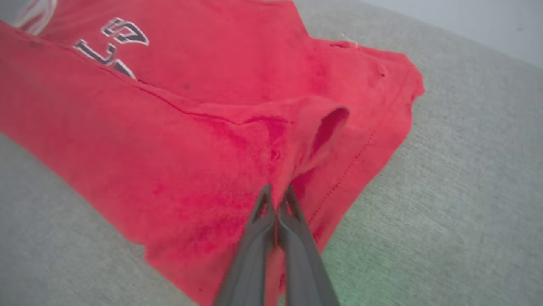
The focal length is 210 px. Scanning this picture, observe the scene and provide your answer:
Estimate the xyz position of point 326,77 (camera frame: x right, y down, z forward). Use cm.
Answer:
(4.3, -5.7, 15.9)

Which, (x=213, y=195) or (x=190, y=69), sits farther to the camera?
(x=190, y=69)

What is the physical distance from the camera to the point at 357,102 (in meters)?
0.15

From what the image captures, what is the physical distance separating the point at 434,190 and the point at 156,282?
186 millimetres

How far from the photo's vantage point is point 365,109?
145mm

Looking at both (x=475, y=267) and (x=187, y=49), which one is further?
(x=187, y=49)

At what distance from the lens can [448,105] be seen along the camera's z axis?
6.38 inches

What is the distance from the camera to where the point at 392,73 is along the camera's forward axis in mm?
157

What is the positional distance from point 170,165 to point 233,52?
0.355 ft

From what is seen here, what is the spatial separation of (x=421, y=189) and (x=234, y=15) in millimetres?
211

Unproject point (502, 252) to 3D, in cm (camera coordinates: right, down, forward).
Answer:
(14.2, 6.1, 11.9)

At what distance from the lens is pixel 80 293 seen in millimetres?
129

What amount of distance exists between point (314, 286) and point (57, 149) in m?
0.21

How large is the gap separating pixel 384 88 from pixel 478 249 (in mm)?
119

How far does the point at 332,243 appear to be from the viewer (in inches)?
4.94

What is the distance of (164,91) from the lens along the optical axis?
0.16 meters

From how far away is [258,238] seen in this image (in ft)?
0.23

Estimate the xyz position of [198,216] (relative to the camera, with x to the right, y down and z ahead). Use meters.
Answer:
(-0.044, 0.038, 0.125)

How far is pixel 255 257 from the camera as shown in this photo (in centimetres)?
6.2

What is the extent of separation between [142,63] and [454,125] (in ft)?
0.83

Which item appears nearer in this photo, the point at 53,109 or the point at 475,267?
the point at 475,267
